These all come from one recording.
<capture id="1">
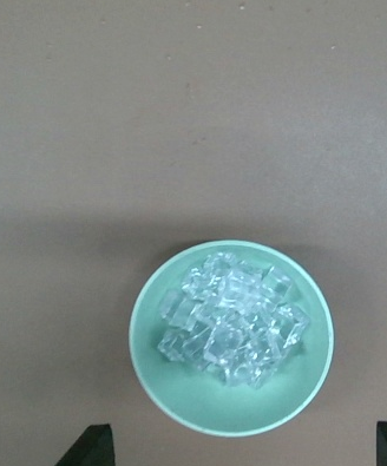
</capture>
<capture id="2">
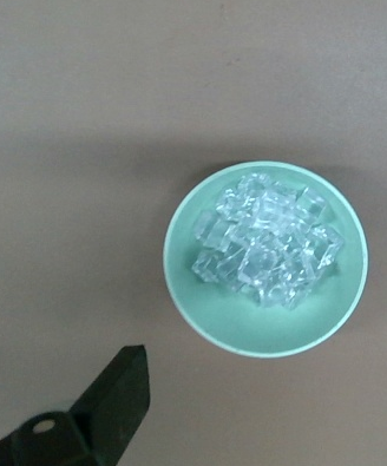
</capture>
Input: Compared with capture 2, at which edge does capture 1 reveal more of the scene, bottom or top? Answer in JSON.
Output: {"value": "top"}
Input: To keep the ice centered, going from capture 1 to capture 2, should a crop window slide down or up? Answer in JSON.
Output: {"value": "up"}
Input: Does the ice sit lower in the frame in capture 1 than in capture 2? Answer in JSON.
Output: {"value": "yes"}
